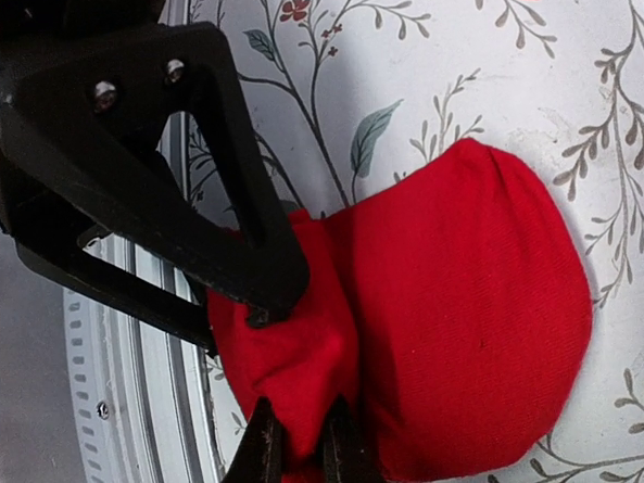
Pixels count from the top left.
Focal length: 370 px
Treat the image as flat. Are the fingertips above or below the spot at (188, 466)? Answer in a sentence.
In the image, the fingertips are above the spot at (188, 466).
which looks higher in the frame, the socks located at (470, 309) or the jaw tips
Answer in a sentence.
The socks located at (470, 309) is higher in the frame.
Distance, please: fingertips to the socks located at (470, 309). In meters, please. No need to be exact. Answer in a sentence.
The gap from the gripper tips to the socks located at (470, 309) is around 0.05 m.
